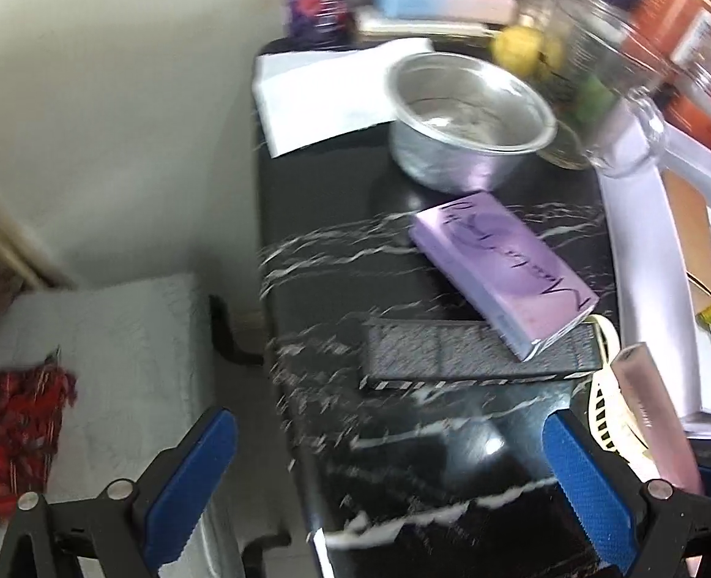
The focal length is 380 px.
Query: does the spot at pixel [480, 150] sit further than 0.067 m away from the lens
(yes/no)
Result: yes
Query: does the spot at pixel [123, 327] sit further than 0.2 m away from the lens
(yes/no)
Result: yes
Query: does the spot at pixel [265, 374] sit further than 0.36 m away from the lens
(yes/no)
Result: yes
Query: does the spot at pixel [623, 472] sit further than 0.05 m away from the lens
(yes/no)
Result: yes
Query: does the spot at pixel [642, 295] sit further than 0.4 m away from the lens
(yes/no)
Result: no
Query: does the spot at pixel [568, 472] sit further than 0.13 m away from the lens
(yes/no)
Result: no
